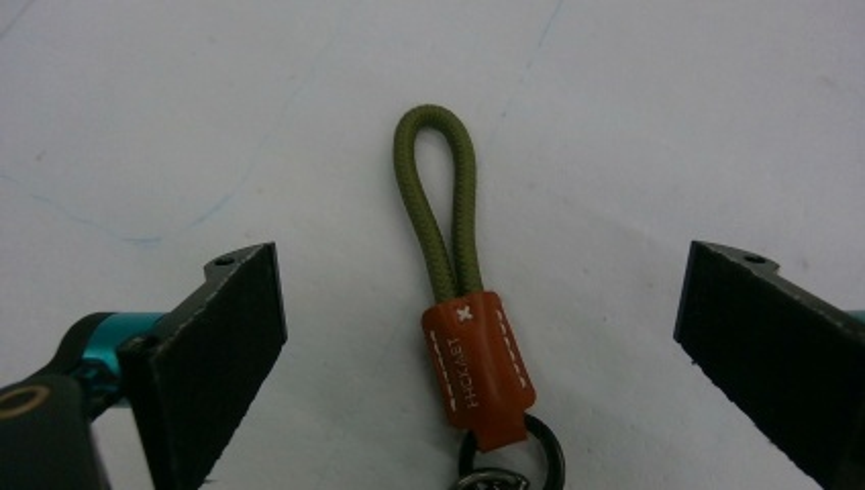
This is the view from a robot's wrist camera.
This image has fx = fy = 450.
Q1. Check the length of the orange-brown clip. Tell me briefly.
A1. Estimated 1.5 inches.

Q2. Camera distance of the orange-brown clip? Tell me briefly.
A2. The orange-brown clip sits about 4.5 inches away.

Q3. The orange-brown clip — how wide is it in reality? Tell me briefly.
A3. 0.9 inches wide.

